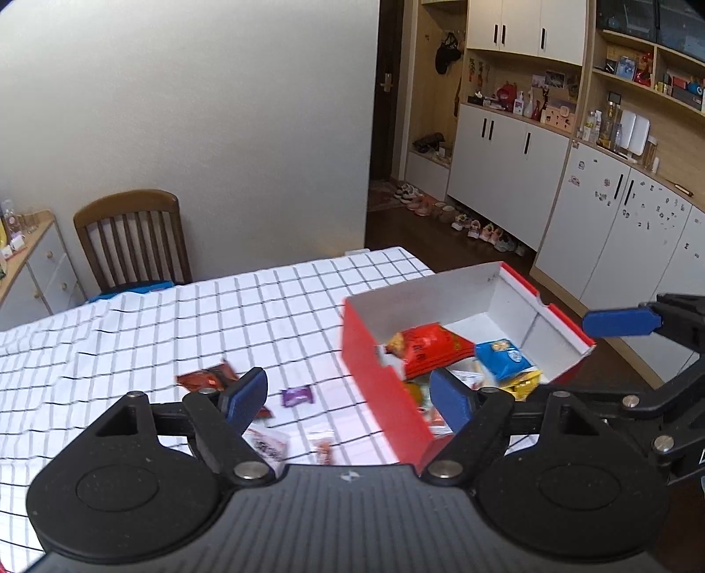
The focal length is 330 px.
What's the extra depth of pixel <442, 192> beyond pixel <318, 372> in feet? The distance from the camera to pixel <442, 192> exceeds that to pixel <318, 372> by 6.9ft.
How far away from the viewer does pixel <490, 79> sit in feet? In this image, the depth of pixel <490, 79> is roughly 6.4ft.
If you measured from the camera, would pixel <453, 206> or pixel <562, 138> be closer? Out of pixel <453, 206> and pixel <562, 138>, closest to the camera is pixel <562, 138>.
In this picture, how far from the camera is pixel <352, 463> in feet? The camera's distance to pixel <352, 463> comes out to 1.1ft.
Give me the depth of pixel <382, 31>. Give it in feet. From where the picture was taken, pixel <382, 31> is about 7.0ft away.
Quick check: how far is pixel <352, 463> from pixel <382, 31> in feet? A straight line from pixel <352, 463> to pixel <382, 31> would be 9.9ft long.
